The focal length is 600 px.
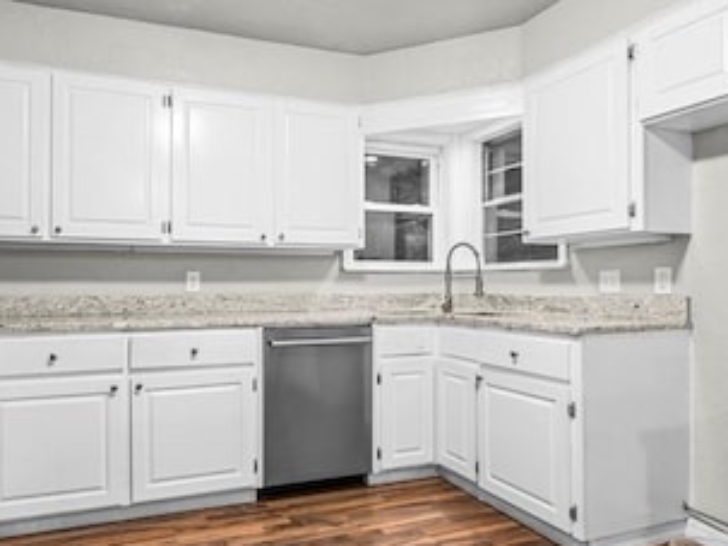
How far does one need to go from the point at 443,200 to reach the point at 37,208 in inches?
95.8

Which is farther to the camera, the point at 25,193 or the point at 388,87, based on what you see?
the point at 388,87

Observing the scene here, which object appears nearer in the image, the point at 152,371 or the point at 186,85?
the point at 152,371

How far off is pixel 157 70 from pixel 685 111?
2493mm

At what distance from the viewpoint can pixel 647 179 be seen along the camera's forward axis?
8.52ft

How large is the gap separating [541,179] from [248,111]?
5.11 feet

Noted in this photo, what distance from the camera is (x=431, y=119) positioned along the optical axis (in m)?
3.57

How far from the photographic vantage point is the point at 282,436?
2.92m

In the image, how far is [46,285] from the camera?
299 cm

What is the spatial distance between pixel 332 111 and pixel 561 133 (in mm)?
1251

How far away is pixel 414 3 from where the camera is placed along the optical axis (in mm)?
3128

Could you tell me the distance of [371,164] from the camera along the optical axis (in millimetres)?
3898

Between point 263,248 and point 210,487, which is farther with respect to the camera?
point 263,248

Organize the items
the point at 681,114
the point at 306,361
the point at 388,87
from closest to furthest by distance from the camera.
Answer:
the point at 681,114, the point at 306,361, the point at 388,87

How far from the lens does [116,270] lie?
124 inches

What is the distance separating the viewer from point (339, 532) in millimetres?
2563

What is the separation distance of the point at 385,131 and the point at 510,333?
1478 millimetres

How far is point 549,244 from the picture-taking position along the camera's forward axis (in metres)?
3.29

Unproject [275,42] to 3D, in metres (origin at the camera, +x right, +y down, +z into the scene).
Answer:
(-0.54, -1.34, 3.50)

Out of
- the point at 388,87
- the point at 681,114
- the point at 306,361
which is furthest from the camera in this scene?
the point at 388,87

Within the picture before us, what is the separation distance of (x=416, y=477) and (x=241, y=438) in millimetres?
1043

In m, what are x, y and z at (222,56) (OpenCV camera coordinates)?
(-0.82, -1.22, 3.37)

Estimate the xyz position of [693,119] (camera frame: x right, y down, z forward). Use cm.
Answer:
(125, -60, 251)
